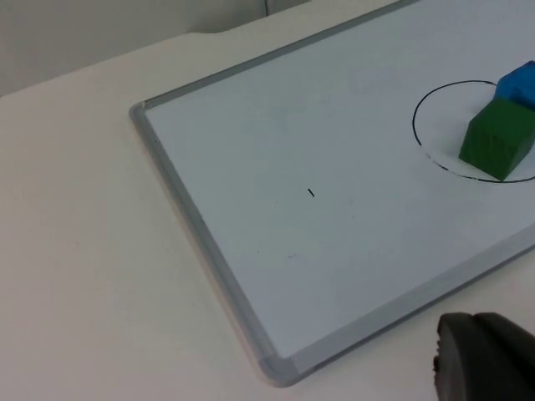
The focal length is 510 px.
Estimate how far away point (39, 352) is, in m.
0.42
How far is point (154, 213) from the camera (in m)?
0.51
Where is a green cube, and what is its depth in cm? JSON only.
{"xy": [500, 135], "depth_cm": 46.2}
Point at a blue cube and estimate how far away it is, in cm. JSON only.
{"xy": [515, 88], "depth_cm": 49.9}
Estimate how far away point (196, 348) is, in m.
0.41
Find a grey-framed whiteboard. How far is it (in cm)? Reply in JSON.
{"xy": [298, 158], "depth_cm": 53.6}
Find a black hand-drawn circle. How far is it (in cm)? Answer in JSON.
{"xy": [472, 81], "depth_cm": 58.8}
